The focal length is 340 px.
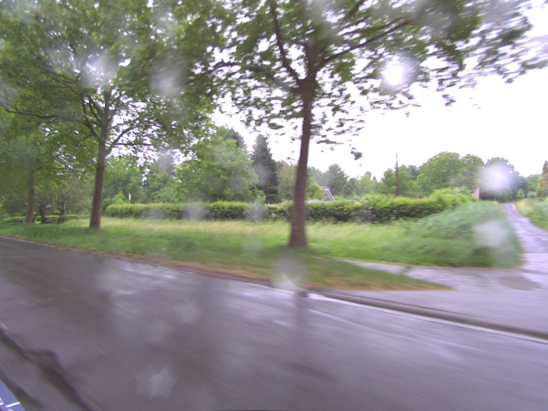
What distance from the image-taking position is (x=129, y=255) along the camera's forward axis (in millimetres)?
10026

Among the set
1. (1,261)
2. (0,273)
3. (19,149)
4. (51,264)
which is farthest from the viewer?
(19,149)

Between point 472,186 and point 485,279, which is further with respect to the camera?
point 472,186

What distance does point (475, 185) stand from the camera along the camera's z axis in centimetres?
4716

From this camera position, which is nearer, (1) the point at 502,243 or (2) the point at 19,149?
(1) the point at 502,243

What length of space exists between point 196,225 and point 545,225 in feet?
92.5

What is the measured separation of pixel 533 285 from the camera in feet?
31.1

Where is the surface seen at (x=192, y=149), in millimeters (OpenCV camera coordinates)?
(-5376, -3576, 22317)

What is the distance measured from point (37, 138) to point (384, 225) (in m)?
25.8

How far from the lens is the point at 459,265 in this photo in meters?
13.2

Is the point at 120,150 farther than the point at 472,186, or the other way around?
the point at 472,186

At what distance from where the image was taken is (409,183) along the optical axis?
161 ft

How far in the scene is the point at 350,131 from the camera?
1279 cm

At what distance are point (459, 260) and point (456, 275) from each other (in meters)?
2.28

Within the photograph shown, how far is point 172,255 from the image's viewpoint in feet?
30.3

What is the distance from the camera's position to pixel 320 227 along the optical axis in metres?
27.1

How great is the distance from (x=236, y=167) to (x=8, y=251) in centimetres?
2646

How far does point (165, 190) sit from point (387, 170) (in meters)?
50.4

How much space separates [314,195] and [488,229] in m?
42.0

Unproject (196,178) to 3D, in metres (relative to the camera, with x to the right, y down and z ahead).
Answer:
(-9.02, -3.04, 39.26)

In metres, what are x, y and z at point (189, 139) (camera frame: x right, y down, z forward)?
(-5.70, -4.29, 22.62)

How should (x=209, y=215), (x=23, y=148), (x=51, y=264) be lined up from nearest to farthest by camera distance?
1. (x=51, y=264)
2. (x=23, y=148)
3. (x=209, y=215)

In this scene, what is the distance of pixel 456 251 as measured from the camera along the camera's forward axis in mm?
14073
